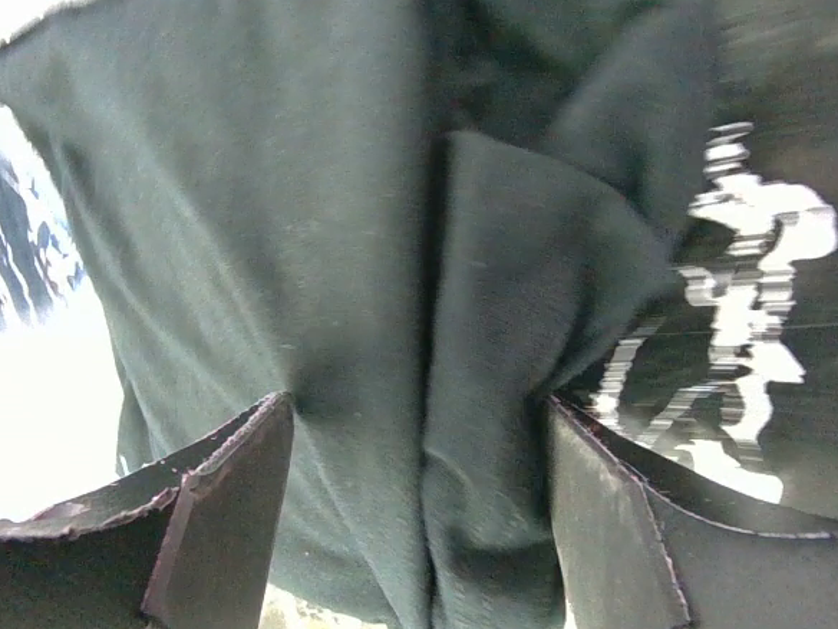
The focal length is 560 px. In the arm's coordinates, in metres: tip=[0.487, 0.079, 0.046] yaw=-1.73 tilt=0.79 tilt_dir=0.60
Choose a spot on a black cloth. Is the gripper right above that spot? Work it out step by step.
Black cloth: at (392, 203)
Going straight down, the gripper lands at: (412, 405)
Offset right in the picture ≈ 0.000 m
Offset up in the picture ≈ 0.053 m
Picture right, in the arm's axes = (cos(yaw), sin(yaw)) = (cos(-1.73), sin(-1.73)) = (-0.159, -0.987)
Picture up, in the arm's axes = (-sin(yaw), cos(yaw)) = (0.987, -0.159)
Move = offset right × picture right + offset up × picture up = 0.000 × (-0.159, -0.987) + 0.053 × (0.987, -0.159) = (0.052, -0.008) m
New position = tip + move = (0.487, 0.079) + (0.052, -0.008) = (0.539, 0.071) m
Distance to move = √(0.052² + (-0.008)²) = 0.053 m
Lined up (within 0.02 m)? 0.053 ≥ 0.02, so no
